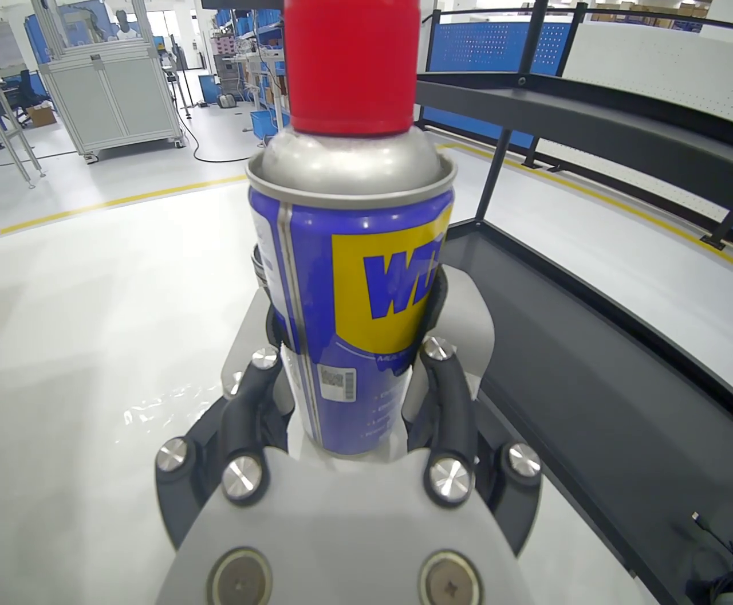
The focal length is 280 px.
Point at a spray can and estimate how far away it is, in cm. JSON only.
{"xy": [352, 194], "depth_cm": 6.5}
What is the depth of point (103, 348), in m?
0.21
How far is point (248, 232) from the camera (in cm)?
33.2
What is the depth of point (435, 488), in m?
0.05
